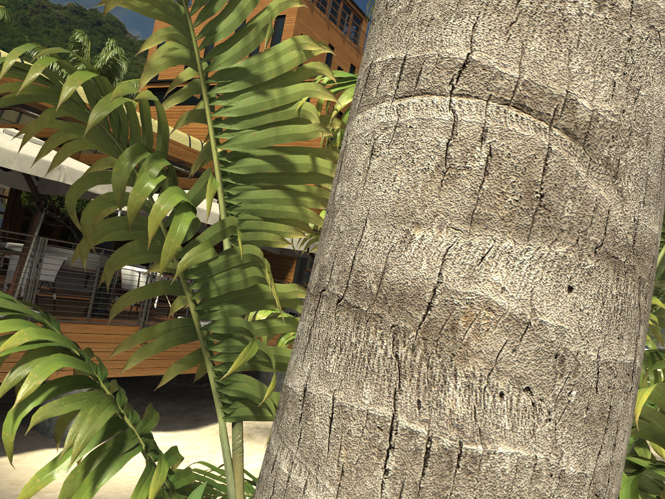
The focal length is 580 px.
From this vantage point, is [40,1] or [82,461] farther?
[40,1]

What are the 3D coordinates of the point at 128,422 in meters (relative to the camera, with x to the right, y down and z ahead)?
(-0.75, 0.67, 2.11)

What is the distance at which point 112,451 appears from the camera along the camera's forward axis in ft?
6.05

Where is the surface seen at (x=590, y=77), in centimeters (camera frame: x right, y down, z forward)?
(25, -16, 57)

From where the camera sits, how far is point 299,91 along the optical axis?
2.02 metres

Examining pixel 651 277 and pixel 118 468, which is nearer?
pixel 651 277

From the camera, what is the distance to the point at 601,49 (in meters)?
0.57

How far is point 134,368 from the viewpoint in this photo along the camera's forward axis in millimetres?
8165

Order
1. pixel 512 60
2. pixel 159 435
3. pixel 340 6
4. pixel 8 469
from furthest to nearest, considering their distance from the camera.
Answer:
1. pixel 340 6
2. pixel 159 435
3. pixel 8 469
4. pixel 512 60

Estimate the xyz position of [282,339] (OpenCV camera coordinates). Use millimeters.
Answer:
(-356, 724, 4129)

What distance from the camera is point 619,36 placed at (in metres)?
0.58

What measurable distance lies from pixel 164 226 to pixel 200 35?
672 millimetres

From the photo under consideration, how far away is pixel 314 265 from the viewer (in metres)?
0.70

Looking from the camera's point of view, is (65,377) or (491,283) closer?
(491,283)

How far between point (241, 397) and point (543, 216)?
1723 mm

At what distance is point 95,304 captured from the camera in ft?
27.6

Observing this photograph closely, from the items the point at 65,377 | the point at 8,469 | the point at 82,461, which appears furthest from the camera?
the point at 8,469

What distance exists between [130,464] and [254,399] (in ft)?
21.6

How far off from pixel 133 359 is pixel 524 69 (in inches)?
79.9

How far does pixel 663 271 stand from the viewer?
54.4 feet

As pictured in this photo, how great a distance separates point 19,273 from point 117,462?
5.93 meters

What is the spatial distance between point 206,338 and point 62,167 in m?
5.67

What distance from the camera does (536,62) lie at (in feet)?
1.86
